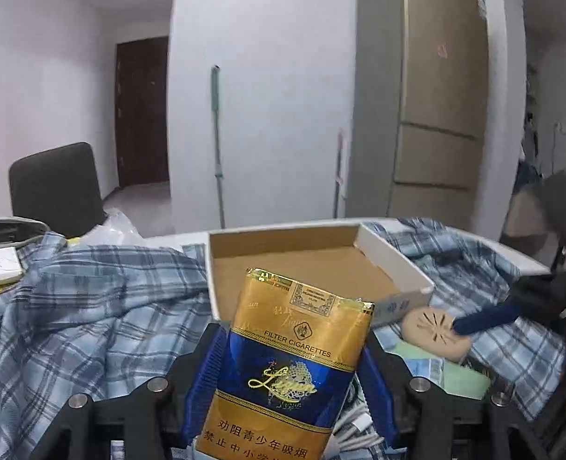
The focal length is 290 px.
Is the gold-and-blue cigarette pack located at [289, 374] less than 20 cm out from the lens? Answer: Yes.
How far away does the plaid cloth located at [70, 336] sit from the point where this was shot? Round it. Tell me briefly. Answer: From the viewpoint of this photo, the plaid cloth located at [70, 336] is 21 cm away.
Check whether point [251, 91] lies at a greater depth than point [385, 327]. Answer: Yes.
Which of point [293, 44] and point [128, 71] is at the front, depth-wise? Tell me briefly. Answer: In the depth comparison of point [293, 44] and point [128, 71], the closer one is point [293, 44].
